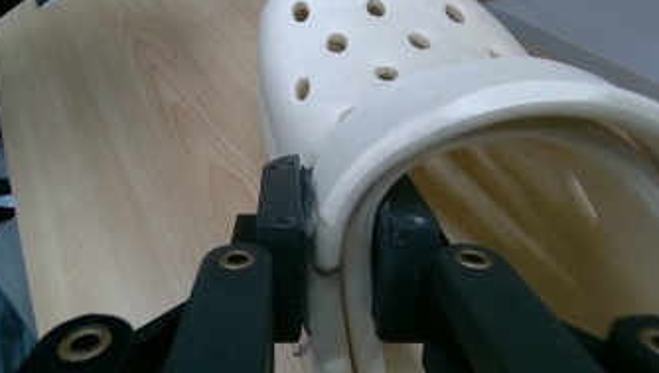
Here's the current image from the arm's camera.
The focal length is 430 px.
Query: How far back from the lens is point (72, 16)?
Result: Roughly 35.2 cm from the viewpoint.
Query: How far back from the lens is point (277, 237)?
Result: Roughly 7.4 cm from the viewpoint.
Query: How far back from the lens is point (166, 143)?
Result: Roughly 25.4 cm from the viewpoint.
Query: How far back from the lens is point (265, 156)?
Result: Roughly 23.0 cm from the viewpoint.
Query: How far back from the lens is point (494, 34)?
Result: Roughly 13.3 cm from the viewpoint.
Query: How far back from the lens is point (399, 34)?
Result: Roughly 12.3 cm from the viewpoint.
